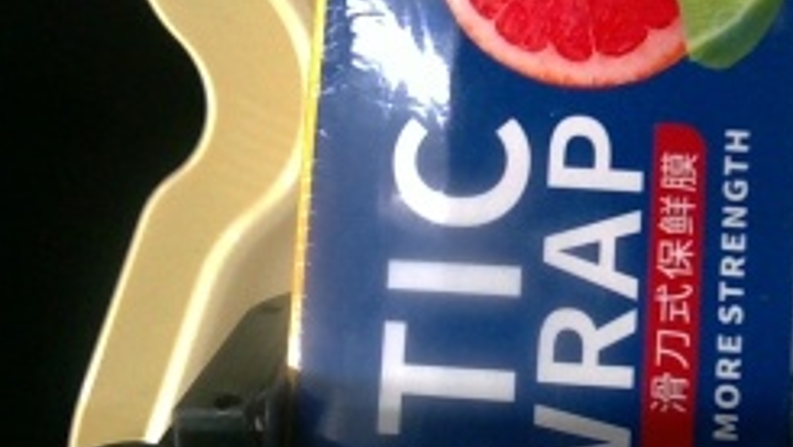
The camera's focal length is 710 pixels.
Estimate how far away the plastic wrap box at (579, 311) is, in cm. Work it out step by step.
Physical span ≈ 5.5 cm
Endpoints: (300, 301), (792, 320)
Apparent span = √((792 - 300)² + (320 - 301)²) = 492 px
Depth = focal length × physical span / apparent span = 710 × 5.5 / 492 = 7.9 cm
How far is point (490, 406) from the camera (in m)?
0.08
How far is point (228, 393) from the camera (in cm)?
7.5
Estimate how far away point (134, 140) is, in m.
1.03
